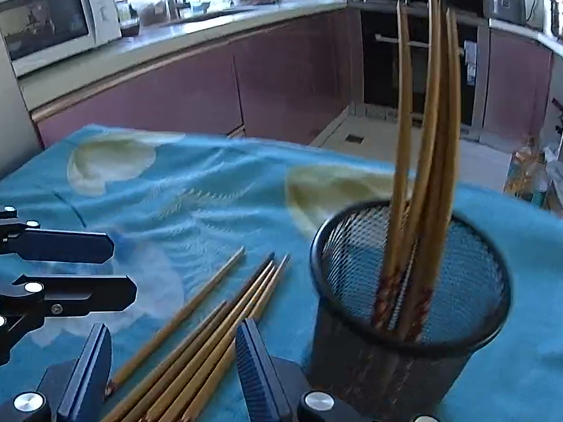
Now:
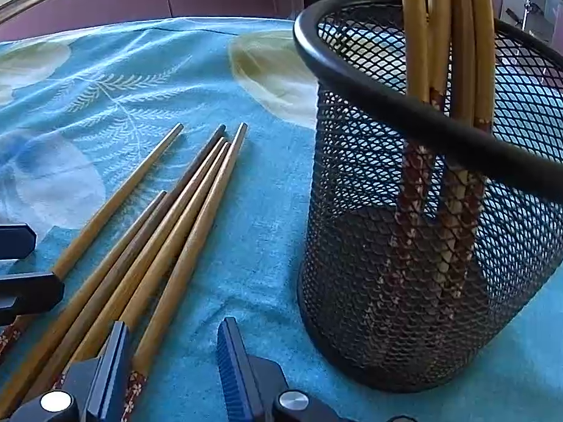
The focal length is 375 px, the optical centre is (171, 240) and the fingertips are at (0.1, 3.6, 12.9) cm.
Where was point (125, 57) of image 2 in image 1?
[203, 174]
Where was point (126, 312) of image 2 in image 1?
[186, 389]
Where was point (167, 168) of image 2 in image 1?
[231, 281]
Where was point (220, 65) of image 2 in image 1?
[277, 193]
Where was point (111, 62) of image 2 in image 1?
[192, 176]
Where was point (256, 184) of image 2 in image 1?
[289, 301]
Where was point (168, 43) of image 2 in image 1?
[239, 167]
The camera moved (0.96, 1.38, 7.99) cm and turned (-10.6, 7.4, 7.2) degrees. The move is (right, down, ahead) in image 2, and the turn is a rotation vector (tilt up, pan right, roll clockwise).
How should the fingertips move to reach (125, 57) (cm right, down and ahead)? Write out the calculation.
In image 1: (203, 174)
Lens distortion: too large to triangulate
Estimated depth ≈ 27.9 cm
Right of the camera ≈ -3.8 cm
Down from the camera ≈ -15.0 cm
Offset = (right, down, depth) − fingertips = (-3.8, -15.0, 27.9) − (0.1, 3.6, 12.9) = (-3.9, -18.6, 15.0) cm
Between the fingers? no
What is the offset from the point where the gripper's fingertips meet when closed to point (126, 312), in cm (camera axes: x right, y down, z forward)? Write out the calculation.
In image 1: (186, 389)
Lens distortion: too large to triangulate
Estimated depth ≈ 13.8 cm
Right of the camera = (x − centre x) × depth / focal length = (126 − 171) × 13.8 / 375 = -1.7 cm
Down from the camera = (y − centre y) × depth / focal length = (312 − 240) × 13.8 / 375 = 2.6 cm
Offset = (right, down, depth) − fingertips = (-1.7, 2.6, 13.8) − (0.1, 3.6, 12.9) = (-1.8, -1.0, 0.9) cm
Between the fingers? maybe
